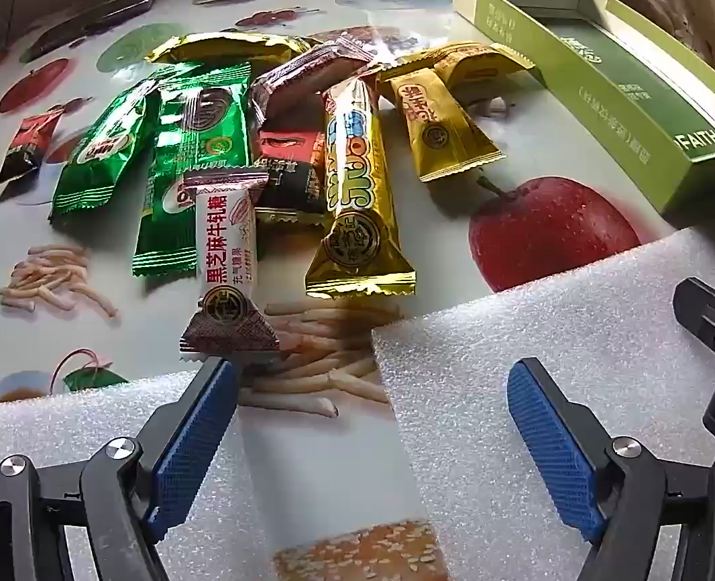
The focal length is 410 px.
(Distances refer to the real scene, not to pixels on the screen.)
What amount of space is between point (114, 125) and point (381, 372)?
7.24 inches

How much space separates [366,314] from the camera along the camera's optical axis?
0.142 meters

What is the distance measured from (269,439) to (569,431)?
85mm

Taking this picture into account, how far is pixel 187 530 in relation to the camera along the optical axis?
3.96 inches

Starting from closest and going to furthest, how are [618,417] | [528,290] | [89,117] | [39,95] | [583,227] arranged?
[618,417] → [528,290] → [583,227] → [89,117] → [39,95]

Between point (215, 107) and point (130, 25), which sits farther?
point (130, 25)

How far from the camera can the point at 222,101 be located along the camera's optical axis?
185mm

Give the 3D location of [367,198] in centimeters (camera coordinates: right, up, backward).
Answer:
(0.3, 3.1, -13.8)

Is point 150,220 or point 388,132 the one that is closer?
point 150,220

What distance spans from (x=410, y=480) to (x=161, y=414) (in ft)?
0.235

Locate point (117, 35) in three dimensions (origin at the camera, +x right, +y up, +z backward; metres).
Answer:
(-0.235, 0.237, -0.289)

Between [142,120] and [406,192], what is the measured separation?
0.467ft

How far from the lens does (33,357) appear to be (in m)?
0.132

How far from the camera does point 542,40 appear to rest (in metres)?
0.195

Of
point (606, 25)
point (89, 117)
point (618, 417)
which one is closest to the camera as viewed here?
point (618, 417)

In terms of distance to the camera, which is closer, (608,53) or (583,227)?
(583,227)

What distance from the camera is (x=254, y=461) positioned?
0.116 meters

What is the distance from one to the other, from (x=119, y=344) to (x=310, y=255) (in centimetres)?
8.2

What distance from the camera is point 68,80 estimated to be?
0.249 meters

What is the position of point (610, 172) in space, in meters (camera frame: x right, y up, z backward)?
(0.130, 0.058, -0.177)

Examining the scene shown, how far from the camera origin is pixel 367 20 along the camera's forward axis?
0.265 metres

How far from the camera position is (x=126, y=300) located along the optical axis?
14.6cm

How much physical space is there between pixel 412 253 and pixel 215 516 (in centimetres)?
11.4
